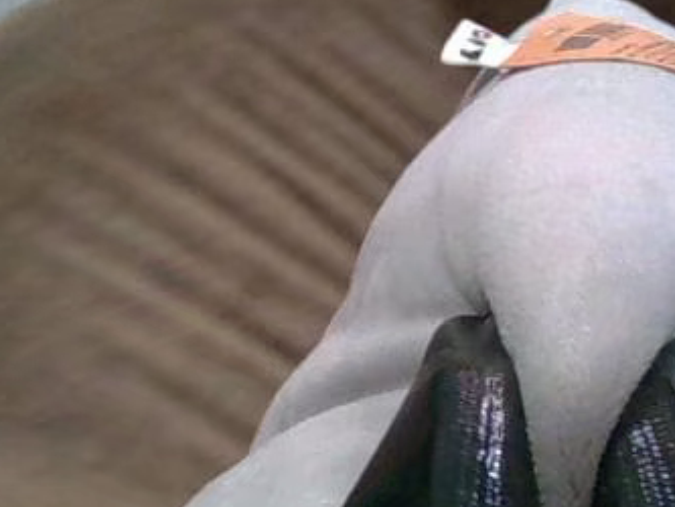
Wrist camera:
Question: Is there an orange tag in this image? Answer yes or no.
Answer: Yes.

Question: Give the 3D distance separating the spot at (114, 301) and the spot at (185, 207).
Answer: Roughly 6.3 centimeters.

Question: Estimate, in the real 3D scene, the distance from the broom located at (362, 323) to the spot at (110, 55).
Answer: No broom in view.

